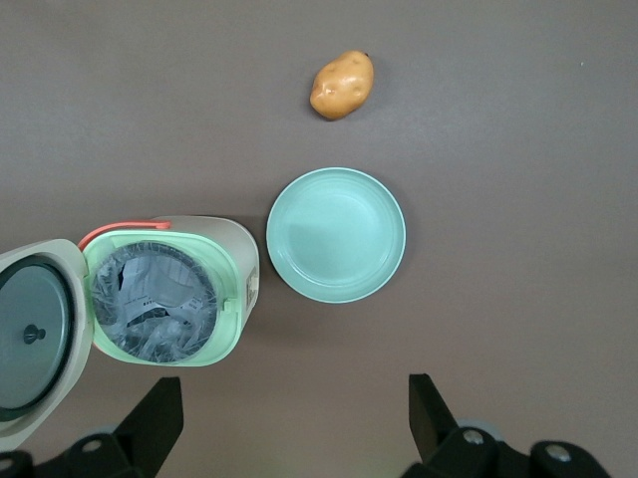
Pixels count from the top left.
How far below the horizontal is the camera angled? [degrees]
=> approximately 78 deg
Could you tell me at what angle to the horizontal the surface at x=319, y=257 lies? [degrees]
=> approximately 3 deg
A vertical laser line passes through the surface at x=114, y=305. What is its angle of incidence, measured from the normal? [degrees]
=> approximately 1 deg
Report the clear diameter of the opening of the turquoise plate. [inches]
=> approximately 7.4 inches
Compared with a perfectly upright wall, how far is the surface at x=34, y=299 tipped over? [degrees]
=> approximately 3 deg
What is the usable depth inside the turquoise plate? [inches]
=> approximately 0.6 inches
